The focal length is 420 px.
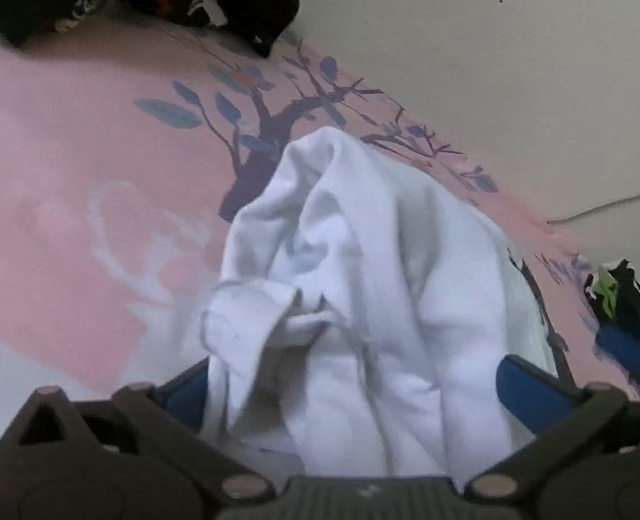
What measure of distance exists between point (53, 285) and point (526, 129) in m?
0.598

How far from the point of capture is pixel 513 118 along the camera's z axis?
0.532 metres

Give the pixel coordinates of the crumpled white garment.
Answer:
(359, 280)

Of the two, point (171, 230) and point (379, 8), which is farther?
point (379, 8)

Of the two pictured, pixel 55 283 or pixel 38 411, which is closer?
pixel 38 411

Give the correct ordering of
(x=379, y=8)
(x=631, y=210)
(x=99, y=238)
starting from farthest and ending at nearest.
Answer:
(x=631, y=210)
(x=379, y=8)
(x=99, y=238)

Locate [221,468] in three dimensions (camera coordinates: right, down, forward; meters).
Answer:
(-0.018, 0.037, 0.069)

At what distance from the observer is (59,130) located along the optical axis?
0.568 feet

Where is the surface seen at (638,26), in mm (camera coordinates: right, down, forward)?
(437, -333, 400)

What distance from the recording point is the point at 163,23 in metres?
0.300

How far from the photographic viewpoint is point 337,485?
0.204 ft

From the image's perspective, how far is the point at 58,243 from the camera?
14.4cm

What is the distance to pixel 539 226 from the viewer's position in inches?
24.49

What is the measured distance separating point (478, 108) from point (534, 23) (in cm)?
14.8

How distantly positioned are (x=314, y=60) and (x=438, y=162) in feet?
0.688

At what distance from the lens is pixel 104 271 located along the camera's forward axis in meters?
0.151

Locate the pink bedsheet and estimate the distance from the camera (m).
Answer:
(47, 189), 0.153 m

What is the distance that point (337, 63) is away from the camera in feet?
1.676

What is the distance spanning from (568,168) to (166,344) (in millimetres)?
629
